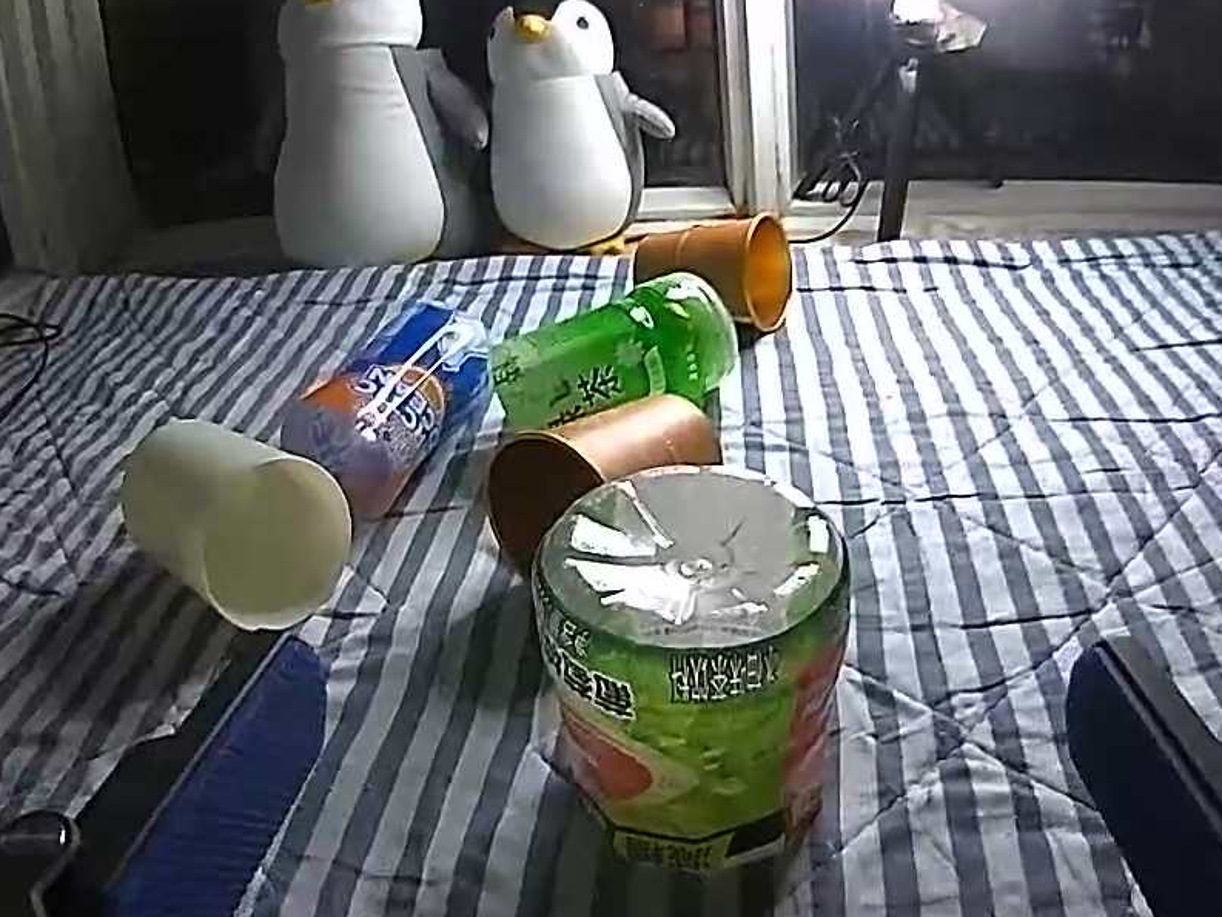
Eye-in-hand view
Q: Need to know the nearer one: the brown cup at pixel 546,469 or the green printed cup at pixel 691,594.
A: The closer one is the green printed cup.
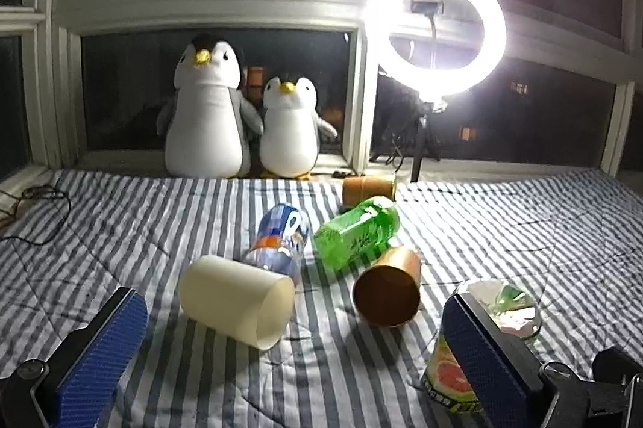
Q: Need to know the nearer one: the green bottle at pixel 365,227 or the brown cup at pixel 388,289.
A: The closer one is the brown cup.
